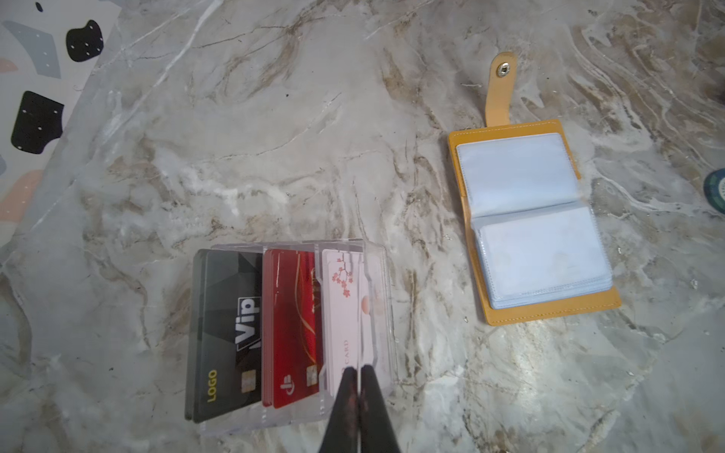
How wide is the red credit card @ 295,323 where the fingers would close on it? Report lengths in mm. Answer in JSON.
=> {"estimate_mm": 32}
